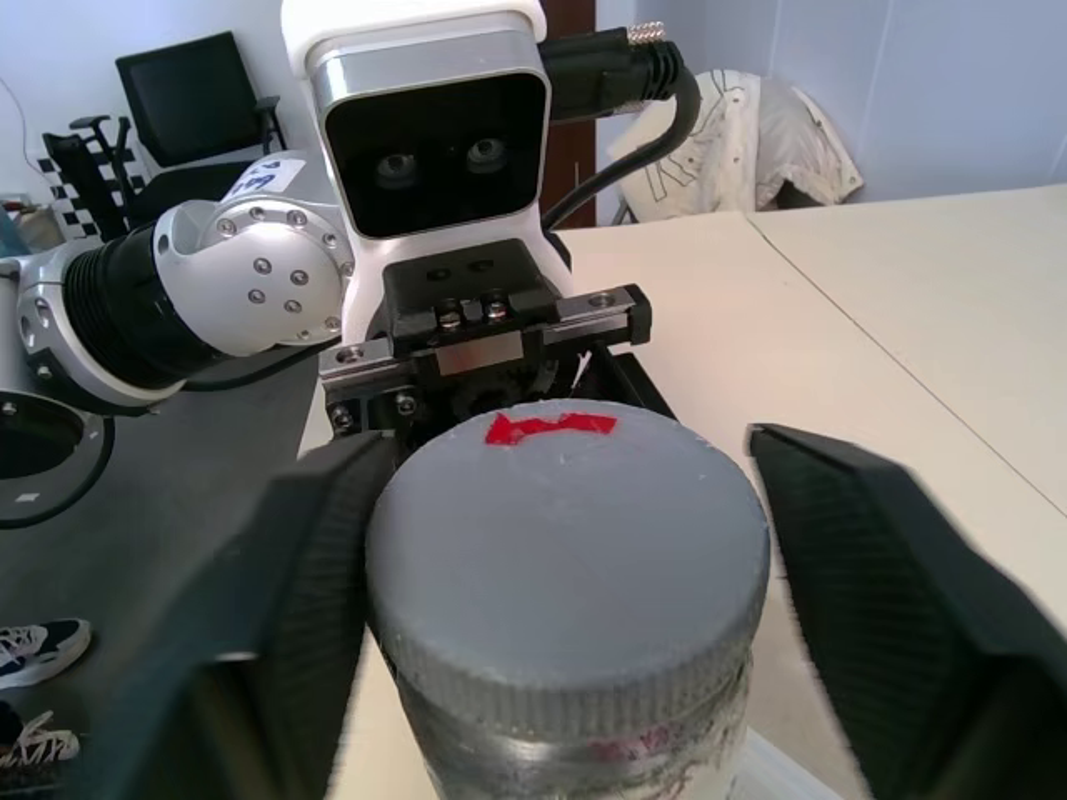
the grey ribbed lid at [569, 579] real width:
5 cm
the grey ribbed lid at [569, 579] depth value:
7 cm
